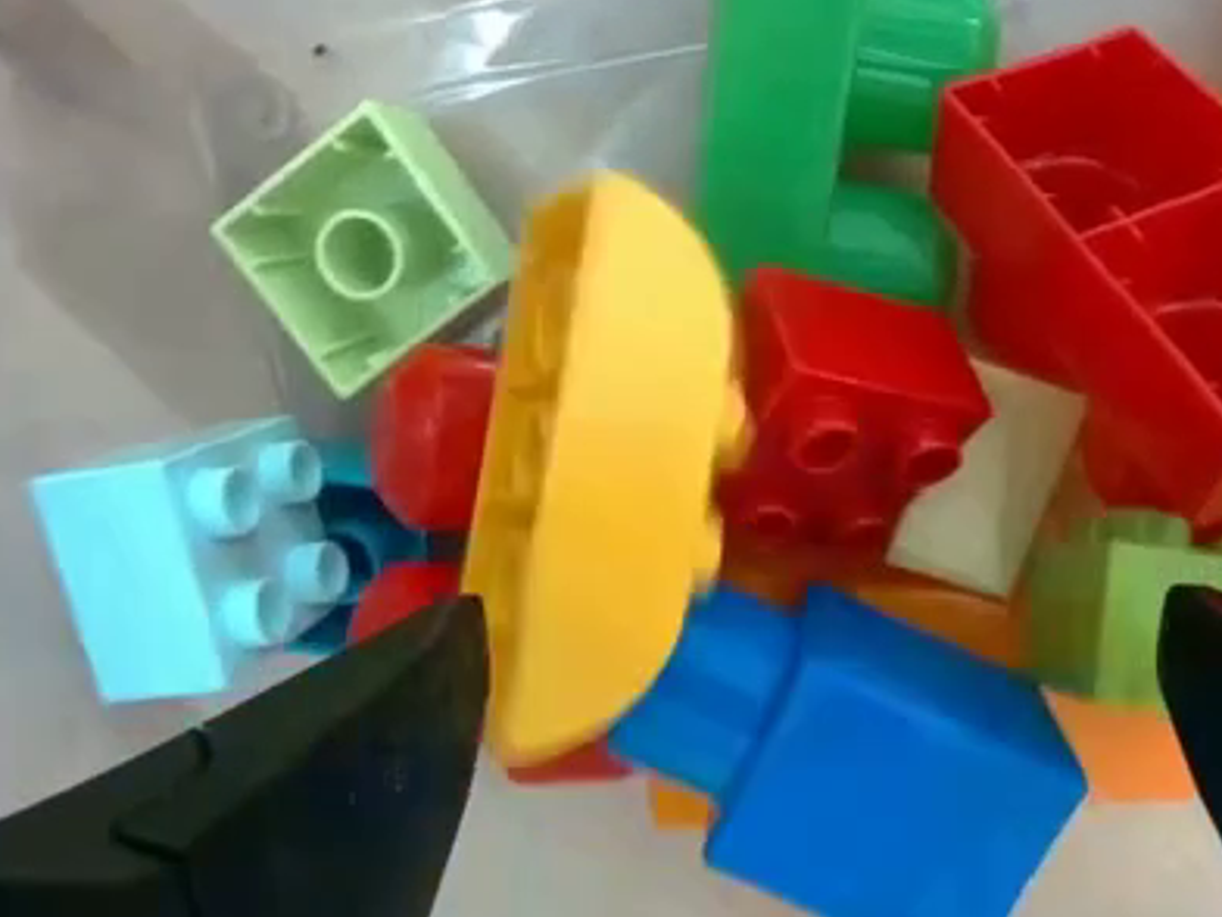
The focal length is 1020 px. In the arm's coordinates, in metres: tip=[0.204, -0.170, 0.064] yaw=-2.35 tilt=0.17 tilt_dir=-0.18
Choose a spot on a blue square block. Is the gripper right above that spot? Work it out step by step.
Blue square block: pixel (905, 793)
Spot straight below the gripper: (848, 584)
Gap right in the picture ≈ 0.007 m
Gap up in the picture ≈ -0.021 m
Picture right, in the arm's axes = (cos(yaw), sin(yaw)) = (cos(-2.35), sin(-2.35)) = (-0.703, -0.711)
Picture up, in the arm's axes = (-sin(yaw), cos(yaw)) = (0.711, -0.703)
Move = gap right × picture right + gap up × picture up = 0.007 × (-0.703, -0.711) + (-0.021) × (0.711, -0.703) = (-0.020, 0.010) m
Target = tip + move = (0.204, -0.170) + (-0.020, 0.010) = (0.184, -0.160) m
Distance to move = √((-0.020)² + 0.010²) = 0.022 m
Lined up (within 0.02 m)? 0.022 ≥ 0.02, so no
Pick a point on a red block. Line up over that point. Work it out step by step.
Red block: pixel (1183, 291)
Spot straight below the gripper: (848, 584)
Gap right in the picture ≈ 0.039 m
Gap up in the picture ≈ 0.037 m
Picture right, in the arm's axes = (cos(yaw), sin(yaw)) = (cos(-2.35), sin(-2.35)) = (-0.703, -0.711)
Picture up, in the arm's axes = (-sin(yaw), cos(yaw)) = (0.711, -0.703)
Move = gap right × picture right + gap up × picture up = 0.039 × (-0.703, -0.711) + 0.037 × (0.711, -0.703) = (-0.001, -0.054) m
Target = tip + move = (0.204, -0.170) + (-0.001, -0.054) = (0.203, -0.224) m
Distance to move = √((-0.001)² + (-0.054)²) = 0.054 m
Lined up before moving (within 0.02 m)? 0.054 ≥ 0.02, so no
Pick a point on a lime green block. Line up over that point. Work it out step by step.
Lime green block: pixel (366, 244)
Spot straight below the gripper: (848, 584)
Gap right in the picture ≈ -0.075 m
Gap up in the picture ≈ 0.043 m
Picture right, in the arm's axes = (cos(yaw), sin(yaw)) = (cos(-2.35), sin(-2.35)) = (-0.703, -0.711)
Picture up, in the arm's axes = (-sin(yaw), cos(yaw)) = (0.711, -0.703)
Move = gap right × picture right + gap up × picture up = -0.075 × (-0.703, -0.711) + 0.043 × (0.711, -0.703) = (0.083, 0.023) m
Target = tip + move = (0.204, -0.170) + (0.083, 0.023) = (0.287, -0.147) m
Distance to move = √(0.083² + 0.023²) = 0.086 m
Lined up before moving (within 0.02 m)? 0.086 ≥ 0.02, so no
